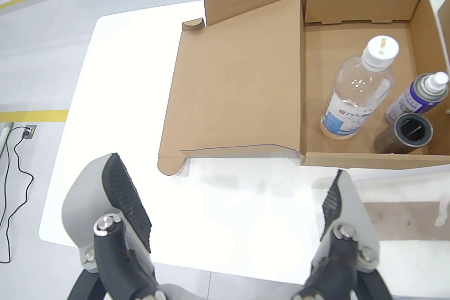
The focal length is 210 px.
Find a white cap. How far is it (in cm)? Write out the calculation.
Pixel: (381, 52)
Opposite edges: (366, 46), (393, 60)
Size in the image = √((393 - 366)² + (60 - 46)²) = 30 px
Real size ≈ 2.9 cm
Depth = focal length × real size / size in the image = 210 × 2.9 / 30 = 20.3 cm
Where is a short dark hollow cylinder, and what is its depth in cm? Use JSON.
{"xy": [405, 135], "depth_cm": 30.0}
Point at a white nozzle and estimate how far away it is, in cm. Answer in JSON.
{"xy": [439, 81], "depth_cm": 25.0}
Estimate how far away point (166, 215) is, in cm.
40.1
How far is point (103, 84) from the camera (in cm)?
51.0
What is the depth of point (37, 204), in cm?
137.8
